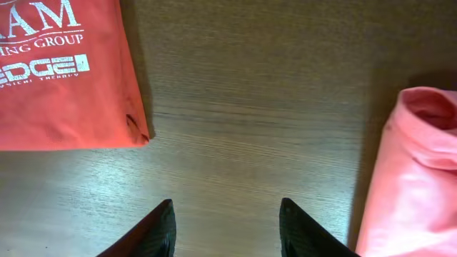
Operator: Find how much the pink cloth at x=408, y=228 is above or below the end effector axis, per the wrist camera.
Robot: 114 millimetres down
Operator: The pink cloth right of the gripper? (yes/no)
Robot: yes
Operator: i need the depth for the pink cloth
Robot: 224 millimetres
